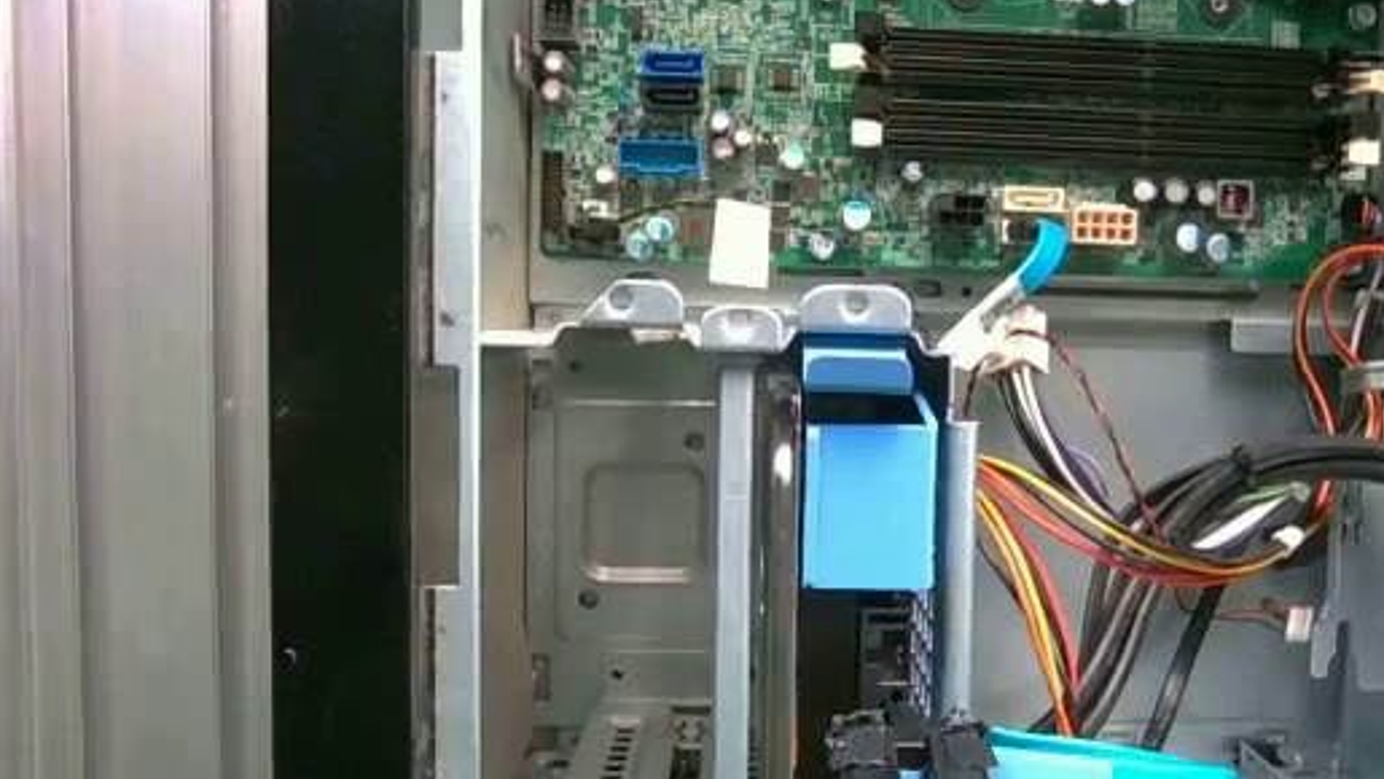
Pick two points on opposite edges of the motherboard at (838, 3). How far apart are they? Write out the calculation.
True size ≈ 24.2 cm
Edges: (541, 1), (1382, 8)
Apparent size = sqrt((1382 - 541)^2 + (8 - 1)^2) = 841 px
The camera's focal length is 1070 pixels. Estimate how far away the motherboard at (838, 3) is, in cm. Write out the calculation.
Distance = focal length * true size / apparent size = 1070 * 24.2 / 841 = 30.8 cm
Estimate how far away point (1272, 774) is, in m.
0.31
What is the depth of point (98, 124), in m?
0.30
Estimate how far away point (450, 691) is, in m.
0.15
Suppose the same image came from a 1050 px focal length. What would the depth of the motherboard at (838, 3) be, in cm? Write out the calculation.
Distance = focal length * true size / apparent size = 1050 * 24.2 / 841 = 30.2 cm
